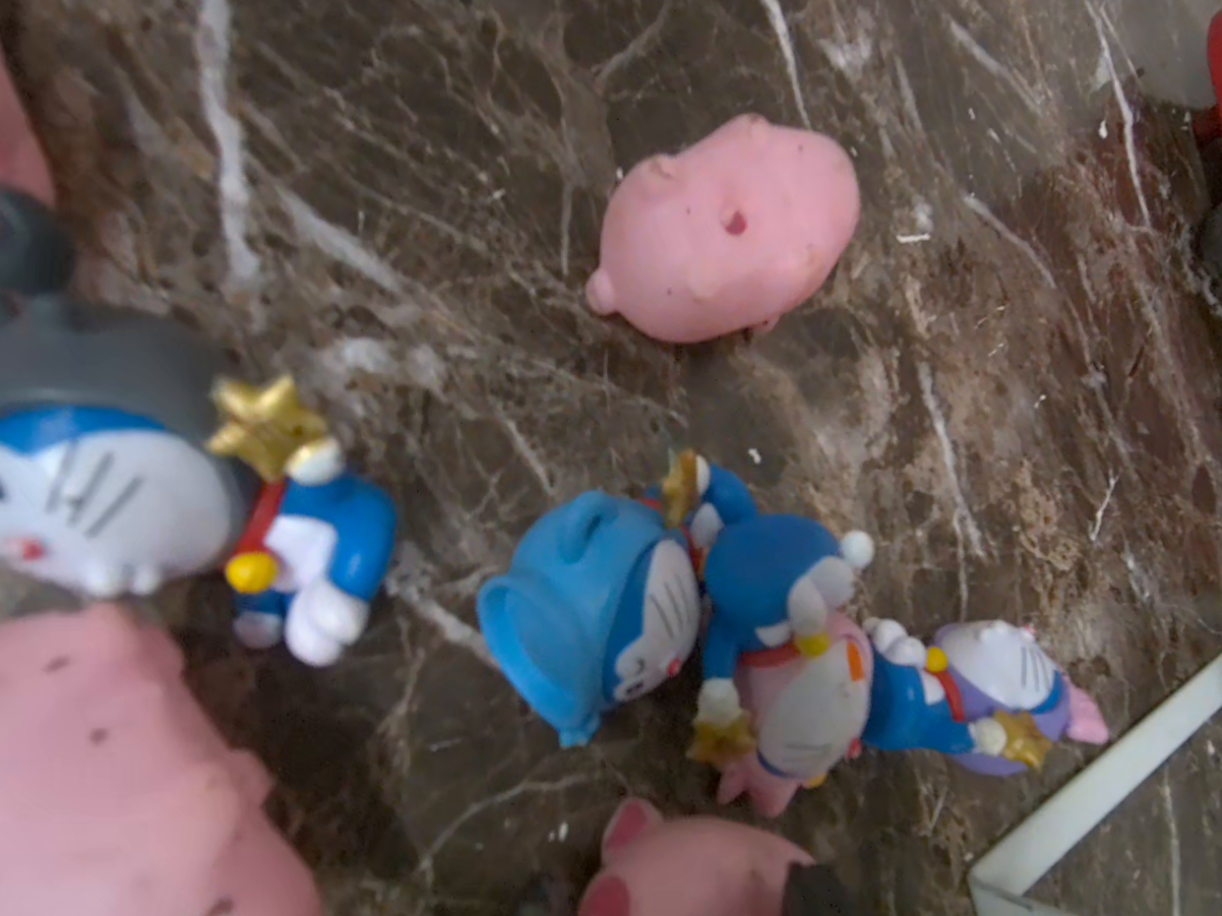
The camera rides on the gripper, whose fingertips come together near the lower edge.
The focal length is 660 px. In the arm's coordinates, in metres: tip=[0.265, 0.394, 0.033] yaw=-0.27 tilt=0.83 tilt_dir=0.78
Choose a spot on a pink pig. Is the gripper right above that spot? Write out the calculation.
Pink pig: pixel (30, 782)
Spot straight below the gripper: (685, 901)
Error right in the picture ~ -0.072 m
Error up in the picture ~ 0.020 m
Picture right, in the arm's axes = (cos(yaw), sin(yaw)) = (cos(-0.27), sin(-0.27)) = (0.964, -0.267)
Picture up, in the arm's axes = (-sin(yaw), cos(yaw)) = (0.267, 0.964)
Move = error right * picture right + error up * picture up = -0.072 * (0.964, -0.267) + 0.020 * (0.267, 0.964) = (-0.064, 0.039) m
Goal = tip + move = (0.265, 0.394) + (-0.064, 0.039) = (0.201, 0.433) m
Distance to move = sqrt((-0.064)**2 + 0.039**2) = 0.075 m
Lined up (within 0.02 m)? 0.075 >= 0.02, so no
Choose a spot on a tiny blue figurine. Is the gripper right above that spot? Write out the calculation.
Tiny blue figurine: pixel (123, 470)
Spot straight below the gripper: (685, 901)
Error right in the picture ~ -0.070 m
Error up in the picture ~ 0.046 m
Picture right, in the arm's axes = (cos(yaw), sin(yaw)) = (cos(-0.27), sin(-0.27)) = (0.964, -0.267)
Picture up, in the arm's axes = (-sin(yaw), cos(yaw)) = (0.267, 0.964)
Move = error right * picture right + error up * picture up = -0.070 * (0.964, -0.267) + 0.046 * (0.267, 0.964) = (-0.055, 0.063) m
Goal = tip + move = (0.265, 0.394) + (-0.055, 0.063) = (0.210, 0.457) m
Distance to move = sqrt((-0.055)**2 + 0.063**2) = 0.084 m
Lined up (within 0.02 m)? 0.084 >= 0.02, so no
